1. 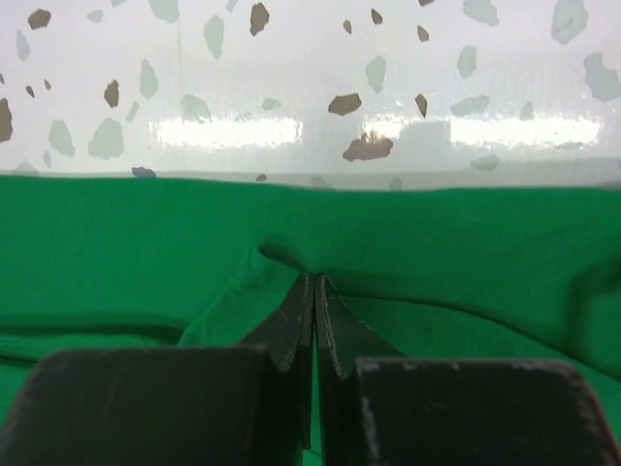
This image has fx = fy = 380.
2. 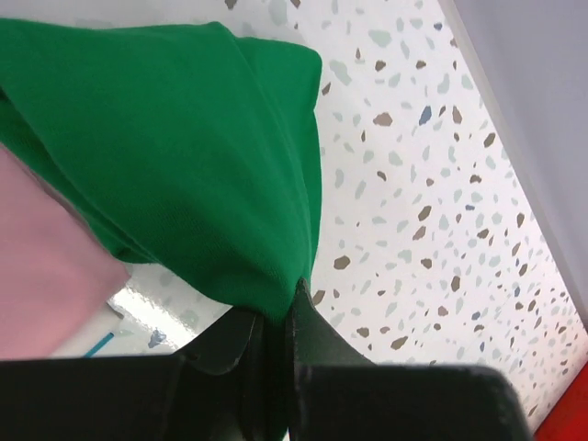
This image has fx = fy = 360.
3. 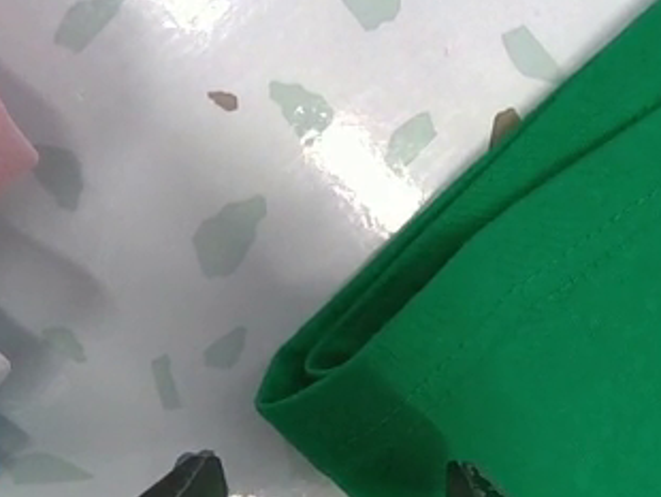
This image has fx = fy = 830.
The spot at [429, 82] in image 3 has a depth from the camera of 6 inches.
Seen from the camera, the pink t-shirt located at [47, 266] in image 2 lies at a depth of 8 inches.
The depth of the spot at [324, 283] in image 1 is 5 inches.
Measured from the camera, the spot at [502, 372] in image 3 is 6 inches away.
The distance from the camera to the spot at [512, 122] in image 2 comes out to 16 inches.
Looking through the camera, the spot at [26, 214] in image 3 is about 6 inches away.
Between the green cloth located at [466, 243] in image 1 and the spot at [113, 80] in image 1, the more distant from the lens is the spot at [113, 80] in image 1.
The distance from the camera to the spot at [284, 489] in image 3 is 6 inches.
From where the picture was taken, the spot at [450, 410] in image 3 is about 6 inches away.
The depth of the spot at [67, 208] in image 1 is 8 inches.
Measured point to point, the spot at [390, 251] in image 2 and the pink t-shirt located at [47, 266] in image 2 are 12 inches apart.
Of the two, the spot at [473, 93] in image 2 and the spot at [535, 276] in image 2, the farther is the spot at [535, 276] in image 2.
